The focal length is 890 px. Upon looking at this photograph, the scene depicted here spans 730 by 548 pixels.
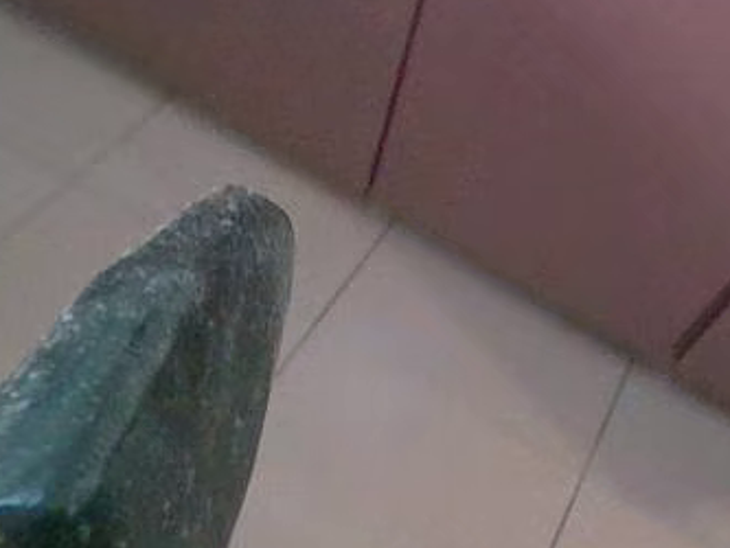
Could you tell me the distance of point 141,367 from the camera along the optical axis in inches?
2.67

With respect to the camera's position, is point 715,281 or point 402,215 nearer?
point 715,281

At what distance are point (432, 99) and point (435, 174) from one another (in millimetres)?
92

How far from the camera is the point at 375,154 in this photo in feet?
2.885

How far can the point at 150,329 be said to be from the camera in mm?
71

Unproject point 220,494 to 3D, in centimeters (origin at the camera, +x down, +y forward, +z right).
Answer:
(1.9, 8.3, -1.2)

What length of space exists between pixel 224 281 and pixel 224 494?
0.019 meters

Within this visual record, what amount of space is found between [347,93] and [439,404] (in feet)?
1.021

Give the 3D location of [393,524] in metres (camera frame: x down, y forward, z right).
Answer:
(0.221, 0.812, 0.028)

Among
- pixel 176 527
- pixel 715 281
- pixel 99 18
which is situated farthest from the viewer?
pixel 99 18

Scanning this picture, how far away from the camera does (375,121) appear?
84.1 cm

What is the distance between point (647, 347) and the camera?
2.866ft

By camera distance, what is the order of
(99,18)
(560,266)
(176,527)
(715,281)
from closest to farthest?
(176,527) < (715,281) < (560,266) < (99,18)

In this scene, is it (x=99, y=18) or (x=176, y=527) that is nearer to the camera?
(x=176, y=527)

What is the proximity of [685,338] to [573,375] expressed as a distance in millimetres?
121

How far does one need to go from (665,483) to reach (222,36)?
612 mm

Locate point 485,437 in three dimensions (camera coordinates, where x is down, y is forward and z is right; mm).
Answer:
(155, 856, 117)

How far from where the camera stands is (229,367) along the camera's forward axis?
0.269ft

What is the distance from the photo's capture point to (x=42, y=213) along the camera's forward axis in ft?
3.051

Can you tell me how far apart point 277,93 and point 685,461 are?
54.5cm

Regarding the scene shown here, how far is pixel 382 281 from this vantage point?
0.931 metres

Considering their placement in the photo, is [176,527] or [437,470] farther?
[437,470]

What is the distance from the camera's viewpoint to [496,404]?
0.874 m
